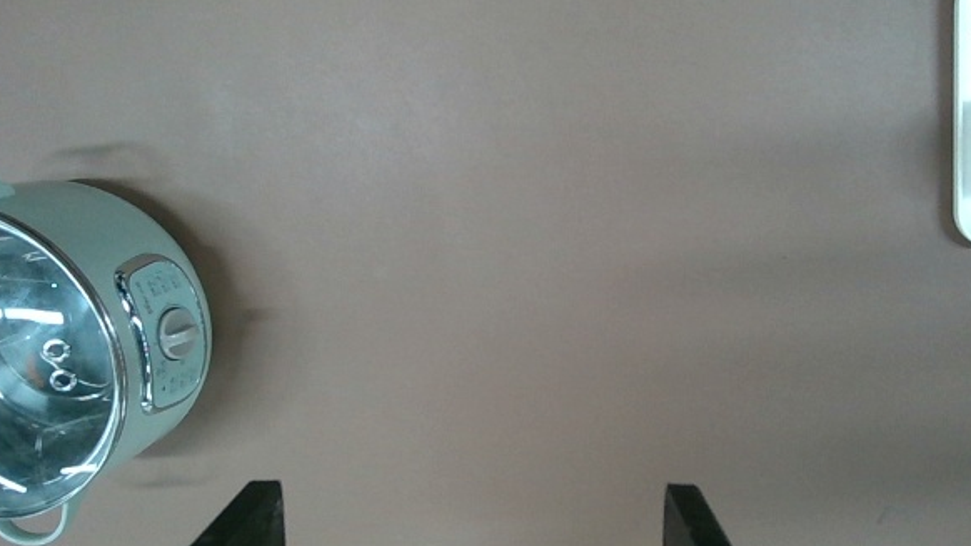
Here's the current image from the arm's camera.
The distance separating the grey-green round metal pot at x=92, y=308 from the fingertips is 15.5 in.
